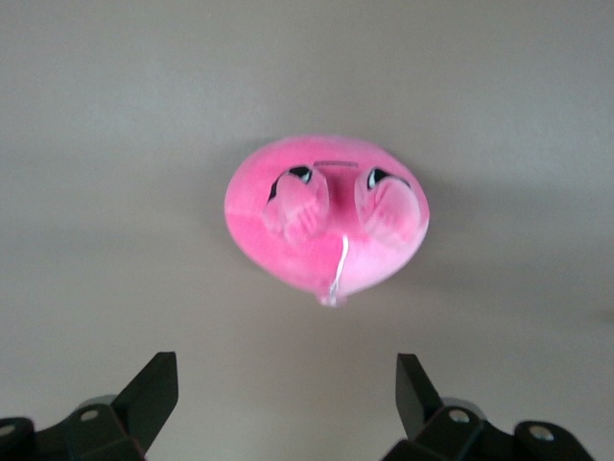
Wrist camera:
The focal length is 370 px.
Gripper direction (vertical, image) to get away from the black eye at (303, 173): down.
The black eye at (303, 173) is offset from the pink toy at (324, 210), in the camera's directions, by 0.014 m to the left, 0.025 m up and 0.002 m back.
